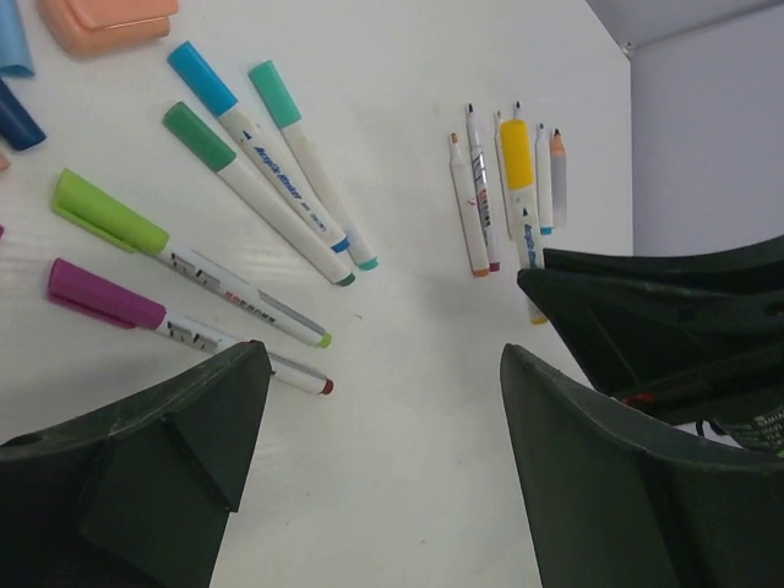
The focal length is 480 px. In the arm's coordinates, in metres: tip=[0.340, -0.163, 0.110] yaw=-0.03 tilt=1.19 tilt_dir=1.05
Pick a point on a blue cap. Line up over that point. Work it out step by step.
Blue cap: pixel (186, 60)
Spot straight below the gripper: (214, 343)
Error right in the picture ≈ -0.024 m
Error up in the picture ≈ 0.120 m
Picture right, in the arm's axes = (cos(yaw), sin(yaw)) = (cos(-0.03), sin(-0.03)) = (1.000, -0.030)
Picture up, in the arm's axes = (-sin(yaw), cos(yaw)) = (0.030, 1.000)
Move = error right · picture right + error up · picture up = -0.024 · (1.000, -0.030) + 0.120 · (0.030, 1.000) = (-0.020, 0.121) m
Target = tip + move = (0.340, -0.163) + (-0.020, 0.121) = (0.320, -0.042) m
Distance to move = √((-0.020)² + 0.121²) = 0.123 m
Lined up already (within 0.02 m)? 0.123 ≥ 0.02, so no
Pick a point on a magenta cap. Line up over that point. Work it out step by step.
Magenta cap: pixel (80, 290)
Spot straight below the gripper: (214, 343)
Error right in the picture ≈ -0.058 m
Error up in the picture ≈ 0.020 m
Picture right, in the arm's axes = (cos(yaw), sin(yaw)) = (cos(-0.03), sin(-0.03)) = (1.000, -0.030)
Picture up, in the arm's axes = (-sin(yaw), cos(yaw)) = (0.030, 1.000)
Move = error right · picture right + error up · picture up = -0.058 · (1.000, -0.030) + 0.020 · (0.030, 1.000) = (-0.057, 0.022) m
Target = tip + move = (0.340, -0.163) + (-0.057, 0.022) = (0.283, -0.141) m
Distance to move = √((-0.057)² + 0.022²) = 0.061 m
Lined up already (within 0.02 m)? 0.061 ≥ 0.02, so no
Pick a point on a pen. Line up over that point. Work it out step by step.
Pen: pixel (80, 201)
Spot straight below the gripper: (214, 343)
Error right in the picture ≈ -0.060 m
Error up in the picture ≈ 0.052 m
Picture right, in the arm's axes = (cos(yaw), sin(yaw)) = (cos(-0.03), sin(-0.03)) = (1.000, -0.030)
Picture up, in the arm's axes = (-sin(yaw), cos(yaw)) = (0.030, 1.000)
Move = error right · picture right + error up · picture up = -0.060 · (1.000, -0.030) + 0.052 · (0.030, 1.000) = (-0.058, 0.054) m
Target = tip + move = (0.340, -0.163) + (-0.058, 0.054) = (0.282, -0.109) m
Distance to move = √((-0.058)² + 0.054²) = 0.079 m
Lined up already (within 0.02 m)? 0.079 ≥ 0.02, so no
